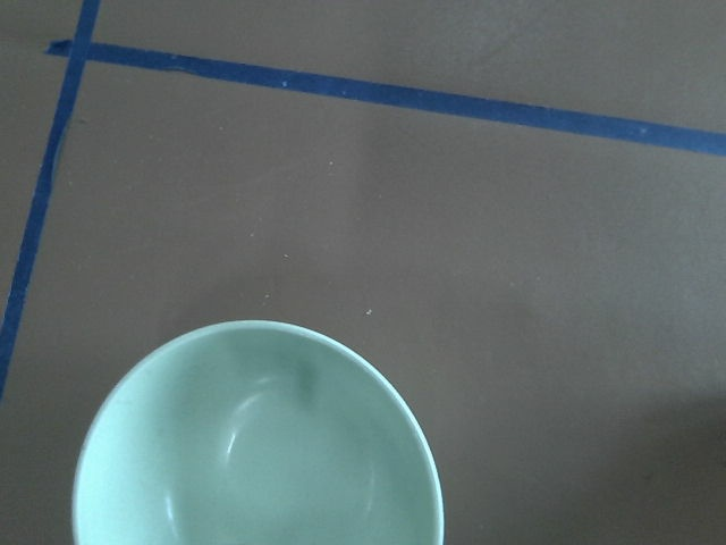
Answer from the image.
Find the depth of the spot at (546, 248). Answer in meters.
Approx. 0.237 meters.
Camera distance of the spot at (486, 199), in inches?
Approx. 9.5 inches.
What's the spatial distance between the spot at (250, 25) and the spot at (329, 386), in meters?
Approx. 0.182 meters.
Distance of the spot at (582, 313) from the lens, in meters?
Approx. 0.233 meters.
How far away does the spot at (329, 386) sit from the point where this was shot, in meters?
Approx. 0.232 meters.
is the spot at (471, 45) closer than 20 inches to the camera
Yes.
